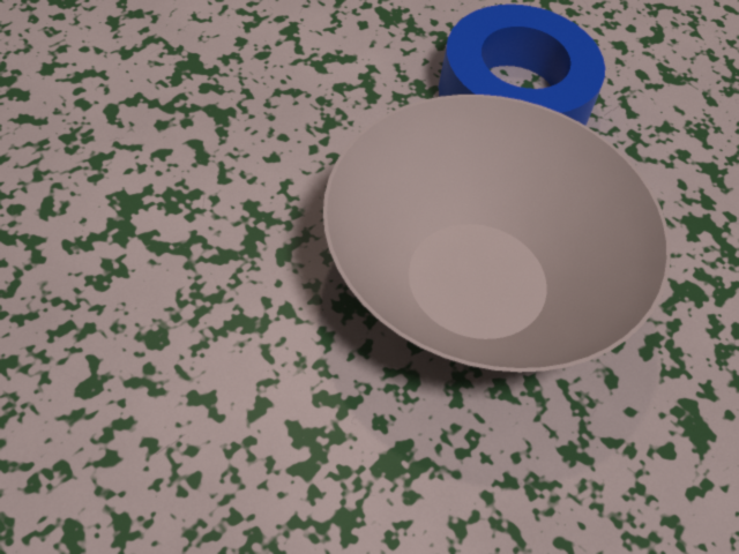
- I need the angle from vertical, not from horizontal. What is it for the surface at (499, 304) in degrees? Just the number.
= 90
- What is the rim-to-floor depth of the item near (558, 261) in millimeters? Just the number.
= 31
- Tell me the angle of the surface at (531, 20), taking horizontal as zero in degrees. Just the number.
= 0
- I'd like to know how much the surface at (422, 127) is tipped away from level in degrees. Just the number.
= 51
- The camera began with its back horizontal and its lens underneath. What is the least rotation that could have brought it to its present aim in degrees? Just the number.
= 35
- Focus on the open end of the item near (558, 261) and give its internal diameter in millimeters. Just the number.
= 98
